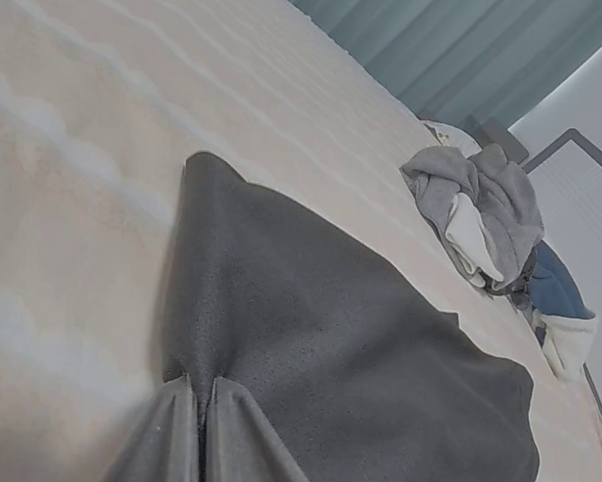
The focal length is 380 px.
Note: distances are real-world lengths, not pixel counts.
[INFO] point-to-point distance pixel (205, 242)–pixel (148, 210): 3 cm
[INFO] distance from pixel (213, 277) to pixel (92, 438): 6 cm
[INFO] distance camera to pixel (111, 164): 14 cm
